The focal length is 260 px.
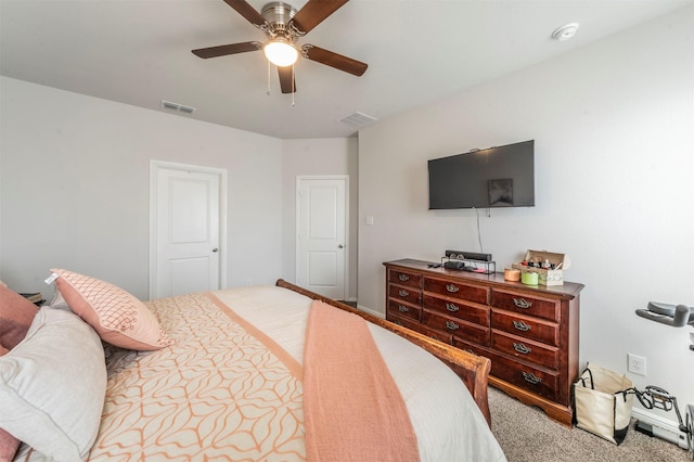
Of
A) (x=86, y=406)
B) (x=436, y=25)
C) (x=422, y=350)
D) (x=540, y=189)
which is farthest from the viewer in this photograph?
(x=540, y=189)

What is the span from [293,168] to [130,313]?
3365 millimetres

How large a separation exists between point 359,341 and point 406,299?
148 cm

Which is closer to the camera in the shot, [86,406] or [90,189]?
[86,406]

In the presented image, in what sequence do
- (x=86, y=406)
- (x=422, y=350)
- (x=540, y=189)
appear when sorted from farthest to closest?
1. (x=540, y=189)
2. (x=422, y=350)
3. (x=86, y=406)

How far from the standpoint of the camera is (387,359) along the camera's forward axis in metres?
1.07

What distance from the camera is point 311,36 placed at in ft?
6.17

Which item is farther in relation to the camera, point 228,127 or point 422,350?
point 228,127

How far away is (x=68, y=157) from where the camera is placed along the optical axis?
2695 millimetres

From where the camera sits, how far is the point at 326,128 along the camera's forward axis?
3.69 m

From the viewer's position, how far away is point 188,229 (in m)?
3.49

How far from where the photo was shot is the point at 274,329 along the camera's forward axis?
1377 mm

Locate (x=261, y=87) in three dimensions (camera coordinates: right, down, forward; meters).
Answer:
(-0.84, -1.41, 2.60)

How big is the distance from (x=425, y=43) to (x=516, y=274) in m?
1.83

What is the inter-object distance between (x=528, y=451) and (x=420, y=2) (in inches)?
104

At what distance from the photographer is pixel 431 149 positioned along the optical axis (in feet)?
9.43

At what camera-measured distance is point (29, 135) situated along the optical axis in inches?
99.0

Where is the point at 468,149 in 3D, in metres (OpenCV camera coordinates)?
(1.19, -0.80, 2.58)

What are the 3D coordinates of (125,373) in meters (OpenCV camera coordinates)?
(-0.85, 0.55, 1.01)

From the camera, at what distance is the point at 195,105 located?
3.02 meters

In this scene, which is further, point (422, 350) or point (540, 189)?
point (540, 189)

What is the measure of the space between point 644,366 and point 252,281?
13.4 ft

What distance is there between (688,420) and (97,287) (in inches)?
124
